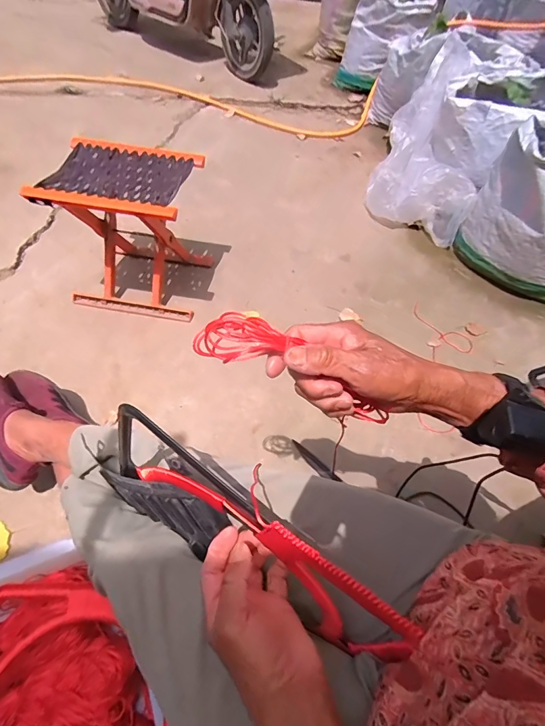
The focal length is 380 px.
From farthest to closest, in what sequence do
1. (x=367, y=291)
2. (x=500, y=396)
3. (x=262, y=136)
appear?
(x=262, y=136)
(x=367, y=291)
(x=500, y=396)

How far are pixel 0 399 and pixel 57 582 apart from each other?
315 mm

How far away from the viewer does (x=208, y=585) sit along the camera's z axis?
32.9 cm

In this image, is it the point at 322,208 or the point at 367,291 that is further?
the point at 322,208

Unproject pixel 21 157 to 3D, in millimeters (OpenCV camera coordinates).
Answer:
(-997, -815, 1524)

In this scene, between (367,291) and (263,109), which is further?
(263,109)

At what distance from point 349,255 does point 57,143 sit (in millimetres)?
1318

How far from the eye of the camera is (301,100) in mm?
2080

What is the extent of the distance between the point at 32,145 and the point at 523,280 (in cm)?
190.9

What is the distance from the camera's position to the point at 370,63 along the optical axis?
6.511ft

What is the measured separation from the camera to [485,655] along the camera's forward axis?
0.265 m

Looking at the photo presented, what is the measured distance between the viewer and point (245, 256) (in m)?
1.224

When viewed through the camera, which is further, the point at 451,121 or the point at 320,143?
the point at 320,143

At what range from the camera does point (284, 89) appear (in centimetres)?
207.1

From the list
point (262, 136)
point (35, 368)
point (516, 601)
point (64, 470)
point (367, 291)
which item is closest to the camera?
point (516, 601)

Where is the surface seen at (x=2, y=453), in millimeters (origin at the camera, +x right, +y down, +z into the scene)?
(-458, 153, 650)

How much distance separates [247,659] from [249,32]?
2.618 metres

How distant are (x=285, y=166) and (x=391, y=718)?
1760 millimetres

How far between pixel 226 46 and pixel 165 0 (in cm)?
38.7

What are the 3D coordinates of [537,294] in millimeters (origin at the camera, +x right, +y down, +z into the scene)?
(800, -207, 1159)

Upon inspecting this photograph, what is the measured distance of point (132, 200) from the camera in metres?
0.801

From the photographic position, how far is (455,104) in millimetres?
1250

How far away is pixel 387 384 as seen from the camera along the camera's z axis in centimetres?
29.7
